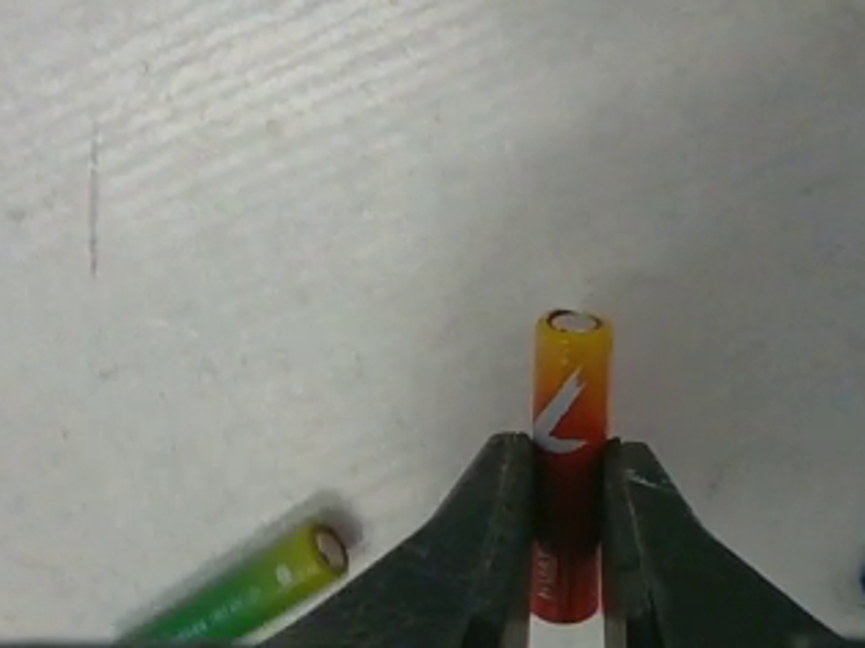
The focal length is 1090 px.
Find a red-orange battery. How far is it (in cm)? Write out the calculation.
Pixel: (572, 358)
Edge pixels: (558, 622), (576, 315)
Span in pixels = sqrt((576 - 558)^2 + (622 - 315)^2) = 308 px
Actual span: about 4.2 cm
Depth = focal length * actual span / span in pixels = 1090 * 4.2 / 308 = 14.9 cm
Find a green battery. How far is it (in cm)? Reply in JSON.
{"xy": [267, 577], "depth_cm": 15.8}
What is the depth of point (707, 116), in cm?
14.7
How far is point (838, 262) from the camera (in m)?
0.15
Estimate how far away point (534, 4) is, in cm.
14.3
